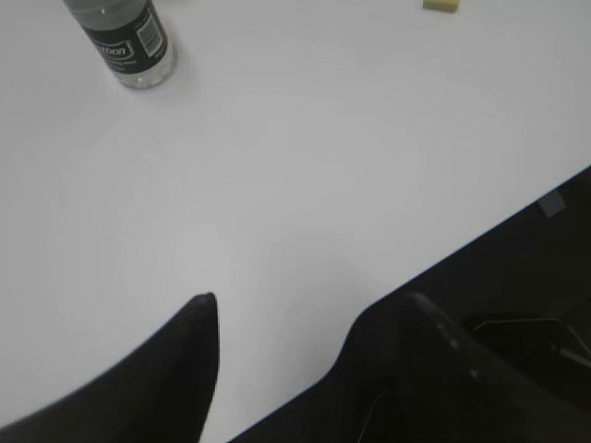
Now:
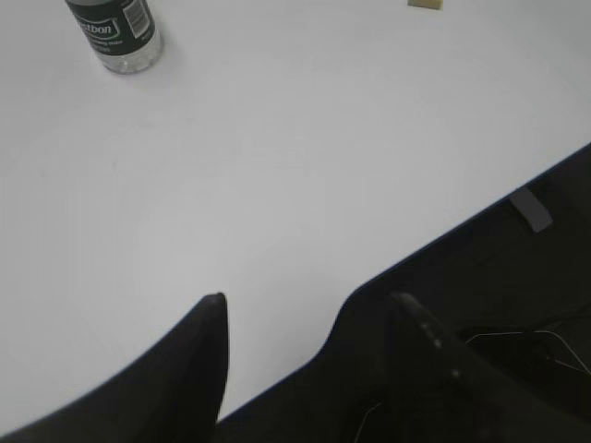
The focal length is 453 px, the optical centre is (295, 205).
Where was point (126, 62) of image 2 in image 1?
[141, 78]
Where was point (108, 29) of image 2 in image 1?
[122, 50]
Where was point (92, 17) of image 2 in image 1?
[107, 40]
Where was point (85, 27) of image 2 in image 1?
[100, 49]
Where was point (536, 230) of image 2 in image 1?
[548, 215]
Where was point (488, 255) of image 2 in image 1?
[499, 241]
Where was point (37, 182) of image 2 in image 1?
[59, 201]
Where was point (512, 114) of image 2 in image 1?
[524, 129]
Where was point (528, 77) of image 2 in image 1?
[542, 90]
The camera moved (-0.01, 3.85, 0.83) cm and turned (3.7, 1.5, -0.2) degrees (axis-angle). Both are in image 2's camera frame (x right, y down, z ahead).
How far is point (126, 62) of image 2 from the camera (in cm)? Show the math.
Same point in image 1: (141, 78)
Lens distortion: small
Corrected for the turn = (141, 78) rotated by (-3.7, -1.5, 0.2) degrees = (131, 107)
Disparity in y = 107 − 62 = 45 px
Pixels from centre = 107 − 205 = -98 px
Depth = (focal length × move down − pixels from centre × move ahead) ÷ disparity = (453 × 3.85 − (-98) × 0.83) ÷ 45 = (1744.05 − (-81.34)) ÷ 45 = 1825.39 ÷ 45 = 40.6 cm
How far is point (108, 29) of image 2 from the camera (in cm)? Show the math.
Same point in image 1: (122, 50)
Lens distortion: small
Corrected for the turn = (122, 50) rotated by (-3.7, -1.5, 0.2) degrees = (112, 80)
Disparity in y = 80 − 29 = 51 px
Pixels from centre = 80 − 205 = -125 px
Depth = (focal length × move down − pixels from centre × move ahead) ÷ disparity = (453 × 3.85 − (-125) × 0.83) ÷ 51 = (1744.05 − (-103.75)) ÷ 51 = 1847.8 ÷ 51 = 36.2 cm
